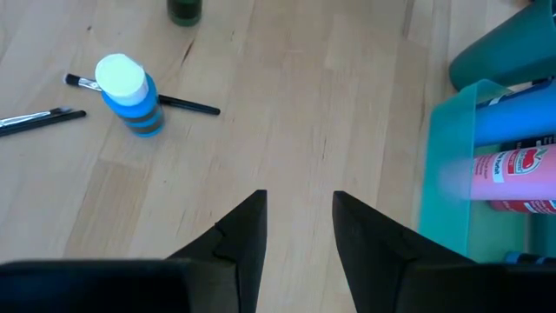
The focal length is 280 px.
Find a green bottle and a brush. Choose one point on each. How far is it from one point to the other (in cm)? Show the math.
Green bottle: pixel (188, 12), depth ~ 26.6 cm
Brush: pixel (74, 81), depth ~ 24.5 cm
Gap in the image plane ~ 11.7 cm
Depth gap = 26.6 - 24.5 = 2.1 cm
Distance = sqrt(gap in the image plane**2 + depth gap**2) = sqrt(11.7**2 + 2.1**2) = 11.9 cm
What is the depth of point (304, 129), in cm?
30.5
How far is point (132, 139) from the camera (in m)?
0.255
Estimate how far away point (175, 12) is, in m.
0.266
